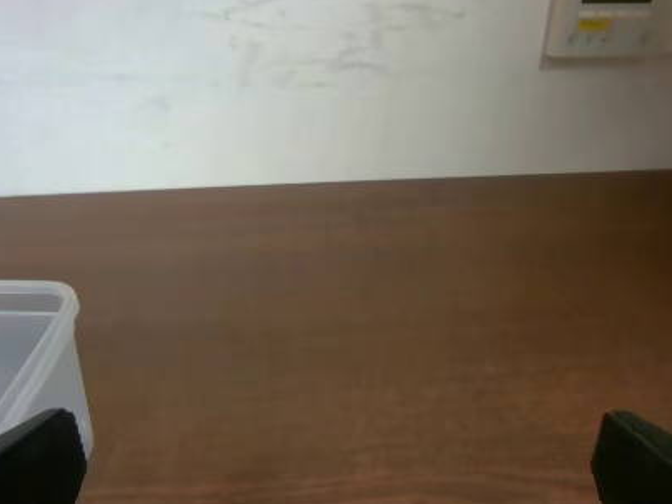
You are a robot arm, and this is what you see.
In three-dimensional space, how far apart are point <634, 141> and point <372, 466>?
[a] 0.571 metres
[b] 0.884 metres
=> [a]
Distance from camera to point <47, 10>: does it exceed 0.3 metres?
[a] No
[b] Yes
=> [b]
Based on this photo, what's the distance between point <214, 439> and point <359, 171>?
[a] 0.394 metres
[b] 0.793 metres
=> [a]
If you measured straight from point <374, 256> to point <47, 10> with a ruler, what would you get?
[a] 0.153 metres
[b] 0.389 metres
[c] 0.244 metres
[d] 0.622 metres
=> [b]
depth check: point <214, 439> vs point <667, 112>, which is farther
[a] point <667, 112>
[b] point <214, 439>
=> [a]
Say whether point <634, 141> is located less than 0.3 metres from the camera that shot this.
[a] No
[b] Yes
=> [a]
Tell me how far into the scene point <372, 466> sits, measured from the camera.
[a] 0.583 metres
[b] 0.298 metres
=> [b]
